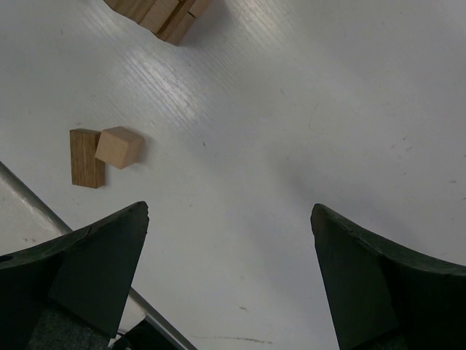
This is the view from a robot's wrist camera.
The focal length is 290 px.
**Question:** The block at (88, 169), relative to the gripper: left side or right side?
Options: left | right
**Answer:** left

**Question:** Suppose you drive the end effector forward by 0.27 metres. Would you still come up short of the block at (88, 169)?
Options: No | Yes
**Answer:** No

